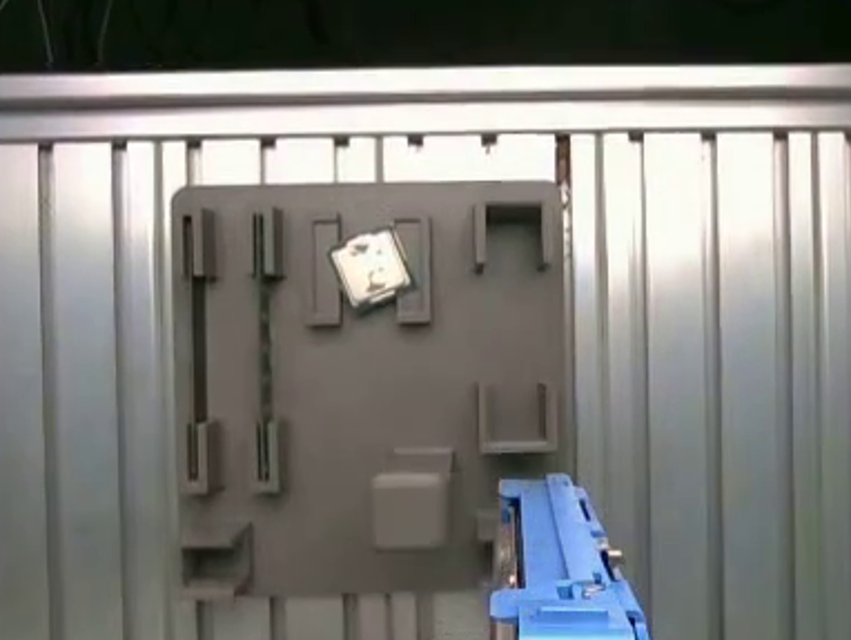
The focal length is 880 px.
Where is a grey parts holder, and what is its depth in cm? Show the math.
Position in the image: (350, 435)
Endpoints: (367, 186), (377, 591)
Size in the image = sqrt((377 - 367)**2 + (591 - 186)**2) = 405 px
Real size ~ 21.6 cm
Depth = focal length * real size / size in the image = 880 * 21.6 / 405 = 46.9 cm
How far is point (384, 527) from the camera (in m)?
0.332
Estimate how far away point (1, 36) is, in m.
1.293
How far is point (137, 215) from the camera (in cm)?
47.3
